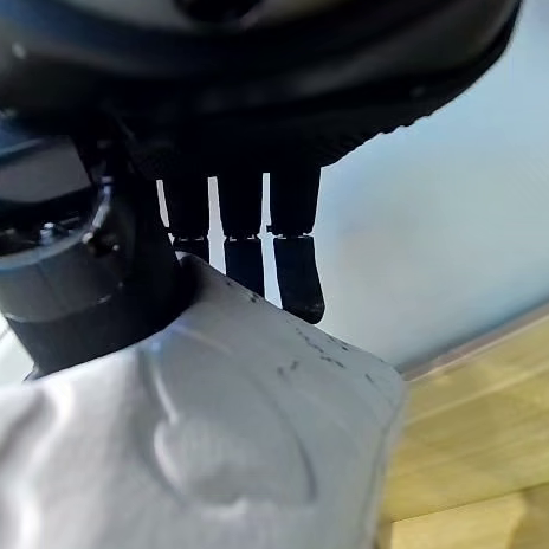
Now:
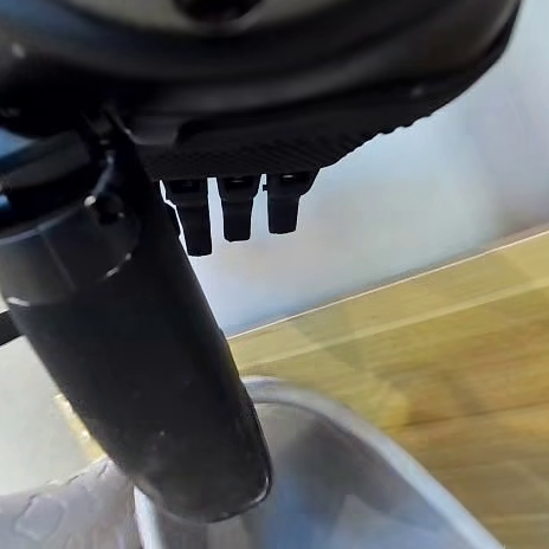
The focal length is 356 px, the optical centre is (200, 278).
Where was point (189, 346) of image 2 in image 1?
on the gripper
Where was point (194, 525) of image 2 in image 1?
out of view
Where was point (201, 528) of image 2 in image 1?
out of view
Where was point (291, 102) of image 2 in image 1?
on the gripper
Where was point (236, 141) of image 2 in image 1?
on the gripper
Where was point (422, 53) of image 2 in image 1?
on the gripper
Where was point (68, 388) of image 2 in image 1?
on the gripper
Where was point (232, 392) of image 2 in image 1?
on the gripper
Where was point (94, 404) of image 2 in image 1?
on the gripper
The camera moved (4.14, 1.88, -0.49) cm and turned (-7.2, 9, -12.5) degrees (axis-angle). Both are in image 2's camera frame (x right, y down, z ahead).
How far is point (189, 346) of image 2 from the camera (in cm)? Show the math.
Match in image 1: it moves with the camera, so can't triangulate
Estimated depth ≈ 6.1 cm
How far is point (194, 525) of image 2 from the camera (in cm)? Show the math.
Match in image 1: out of view, so can't triangulate
Estimated depth ≈ 12.7 cm
